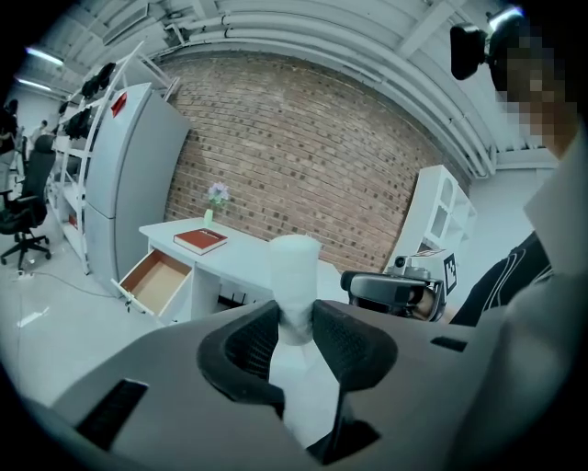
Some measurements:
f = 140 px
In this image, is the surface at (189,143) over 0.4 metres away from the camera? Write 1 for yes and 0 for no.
1
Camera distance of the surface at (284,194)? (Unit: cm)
112.7
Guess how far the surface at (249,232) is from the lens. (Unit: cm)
117.6
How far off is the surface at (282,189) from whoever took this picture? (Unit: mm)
1119
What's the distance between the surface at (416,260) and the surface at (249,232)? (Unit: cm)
115.9
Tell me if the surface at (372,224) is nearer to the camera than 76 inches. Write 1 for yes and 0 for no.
1
